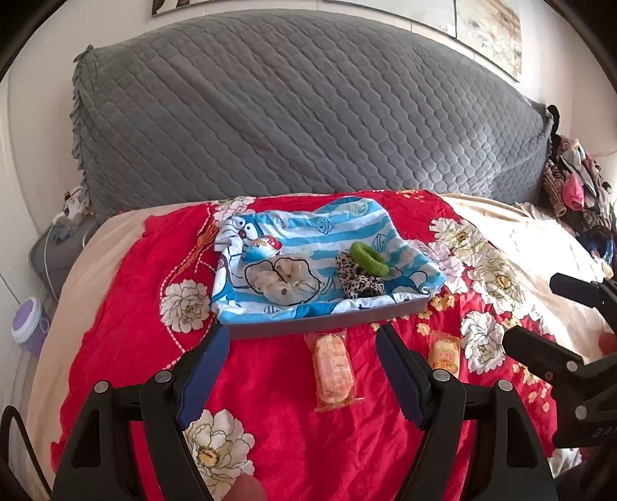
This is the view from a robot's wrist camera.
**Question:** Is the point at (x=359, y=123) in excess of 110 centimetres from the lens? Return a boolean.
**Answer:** false

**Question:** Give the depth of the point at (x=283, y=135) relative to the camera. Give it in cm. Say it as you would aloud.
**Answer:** fifty-seven centimetres

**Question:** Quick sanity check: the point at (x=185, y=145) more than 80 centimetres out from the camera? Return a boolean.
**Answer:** false

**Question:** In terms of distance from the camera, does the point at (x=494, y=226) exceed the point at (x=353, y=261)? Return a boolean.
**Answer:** true

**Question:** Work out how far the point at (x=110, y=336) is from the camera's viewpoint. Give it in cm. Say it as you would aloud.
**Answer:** twenty-six centimetres

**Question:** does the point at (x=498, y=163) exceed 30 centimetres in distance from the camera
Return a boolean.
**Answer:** true

